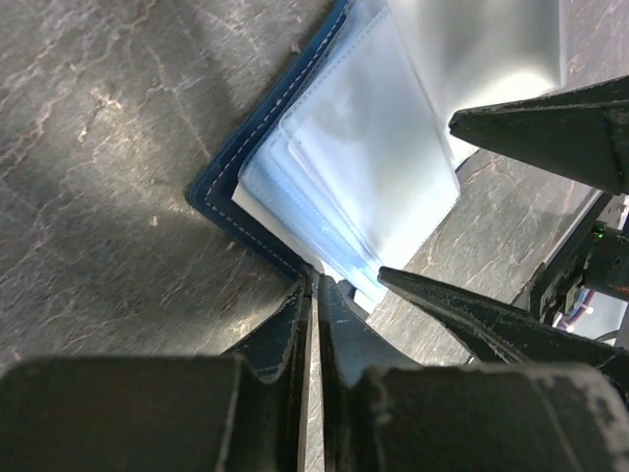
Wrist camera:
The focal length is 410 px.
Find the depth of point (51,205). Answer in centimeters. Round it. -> around 9 centimeters
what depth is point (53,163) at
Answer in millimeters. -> around 90 millimeters
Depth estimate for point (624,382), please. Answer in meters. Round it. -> around 0.09 meters
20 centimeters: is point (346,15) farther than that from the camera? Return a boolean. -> false
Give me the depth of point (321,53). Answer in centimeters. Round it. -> around 13 centimeters
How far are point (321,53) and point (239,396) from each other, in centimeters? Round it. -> around 12 centimeters
